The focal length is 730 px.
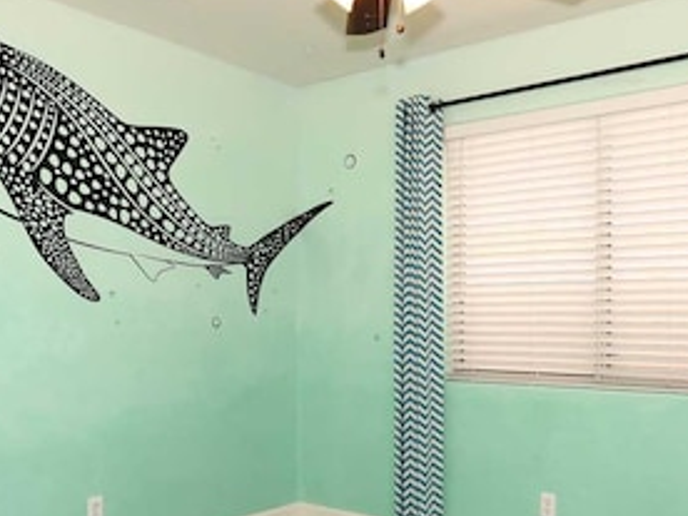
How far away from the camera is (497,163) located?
349 centimetres

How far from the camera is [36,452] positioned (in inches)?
115

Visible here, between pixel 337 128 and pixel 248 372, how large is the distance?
141 centimetres

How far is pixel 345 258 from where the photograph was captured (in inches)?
157

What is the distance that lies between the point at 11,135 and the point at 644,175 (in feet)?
8.37

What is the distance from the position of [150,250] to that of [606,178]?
6.76 feet

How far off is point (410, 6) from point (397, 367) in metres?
1.95

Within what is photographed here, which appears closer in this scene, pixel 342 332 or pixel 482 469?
pixel 482 469

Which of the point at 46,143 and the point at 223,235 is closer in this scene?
the point at 46,143

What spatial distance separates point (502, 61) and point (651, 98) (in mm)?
741

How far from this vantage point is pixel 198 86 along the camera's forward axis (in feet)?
12.3

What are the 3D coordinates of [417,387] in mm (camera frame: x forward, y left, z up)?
(3455, -357, -631)

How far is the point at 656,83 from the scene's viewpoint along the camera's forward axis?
3.05 metres

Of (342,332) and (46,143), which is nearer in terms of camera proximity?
(46,143)

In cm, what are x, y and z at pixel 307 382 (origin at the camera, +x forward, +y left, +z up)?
(408, 20, -71)

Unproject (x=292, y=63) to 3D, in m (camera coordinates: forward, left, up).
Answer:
(3.88, 0.25, 0.97)

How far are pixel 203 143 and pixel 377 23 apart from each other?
5.54ft

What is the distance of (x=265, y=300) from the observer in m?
3.97

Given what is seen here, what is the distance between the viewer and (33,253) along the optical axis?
301 centimetres

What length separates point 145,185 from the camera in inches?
136

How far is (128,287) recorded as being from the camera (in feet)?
10.9
